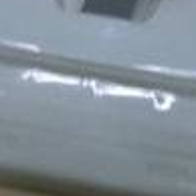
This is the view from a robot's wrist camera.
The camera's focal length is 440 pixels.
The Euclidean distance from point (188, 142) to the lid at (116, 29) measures 2 inches.
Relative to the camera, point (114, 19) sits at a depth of 6 inches.
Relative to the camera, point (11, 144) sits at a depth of 5 inches.
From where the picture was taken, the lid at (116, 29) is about 6 inches away.
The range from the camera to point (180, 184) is 6 inches.
